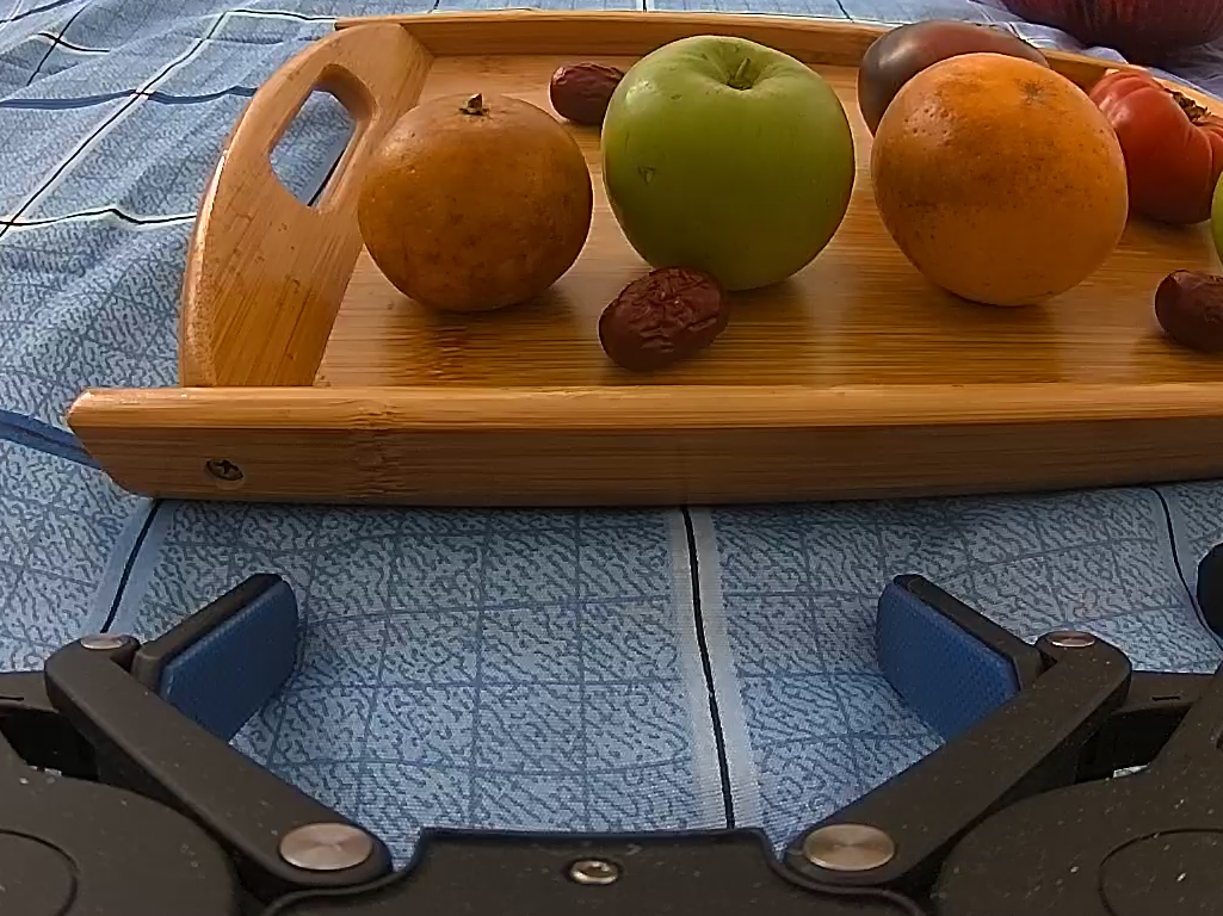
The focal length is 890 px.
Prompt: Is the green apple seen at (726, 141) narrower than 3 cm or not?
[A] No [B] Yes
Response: A

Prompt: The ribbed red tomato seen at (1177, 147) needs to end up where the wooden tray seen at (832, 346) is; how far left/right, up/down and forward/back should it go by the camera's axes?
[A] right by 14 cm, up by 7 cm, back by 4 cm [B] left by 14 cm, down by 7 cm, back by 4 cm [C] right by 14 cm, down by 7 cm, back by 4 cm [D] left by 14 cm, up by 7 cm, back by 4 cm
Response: B

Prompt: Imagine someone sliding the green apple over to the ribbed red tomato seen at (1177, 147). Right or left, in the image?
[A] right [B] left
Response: A

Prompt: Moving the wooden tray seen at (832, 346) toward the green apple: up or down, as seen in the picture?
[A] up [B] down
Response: A

